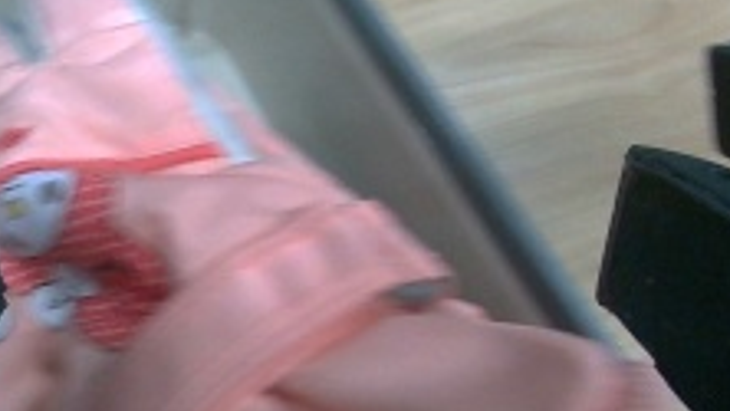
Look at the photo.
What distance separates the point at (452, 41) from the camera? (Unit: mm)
337 mm

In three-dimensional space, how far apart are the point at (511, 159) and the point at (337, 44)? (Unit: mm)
120 mm

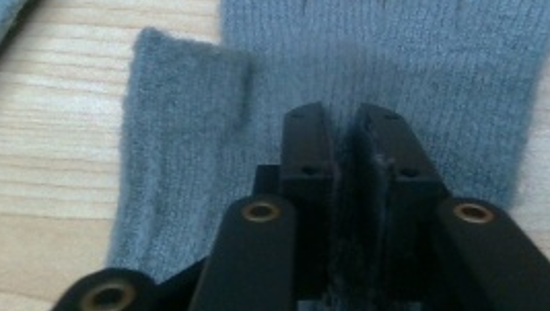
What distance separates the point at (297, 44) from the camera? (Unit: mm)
103 mm

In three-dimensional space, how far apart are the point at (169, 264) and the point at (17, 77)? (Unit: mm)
94 mm

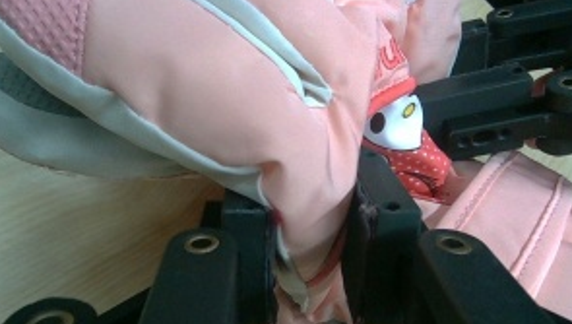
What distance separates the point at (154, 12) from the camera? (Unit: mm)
65 mm

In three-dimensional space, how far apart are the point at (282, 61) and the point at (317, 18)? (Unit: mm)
10 mm

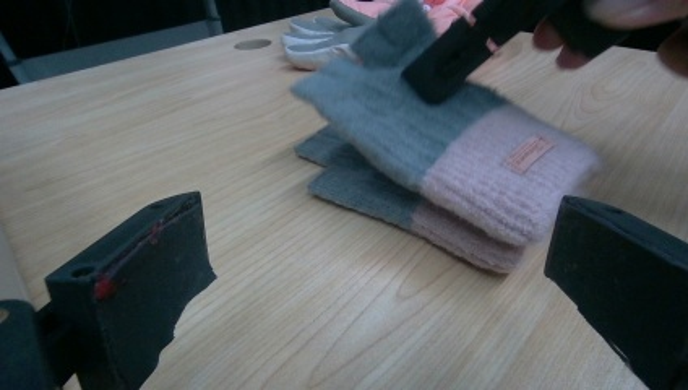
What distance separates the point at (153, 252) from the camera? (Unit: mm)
69 mm

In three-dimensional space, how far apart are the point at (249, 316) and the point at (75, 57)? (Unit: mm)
1531 mm

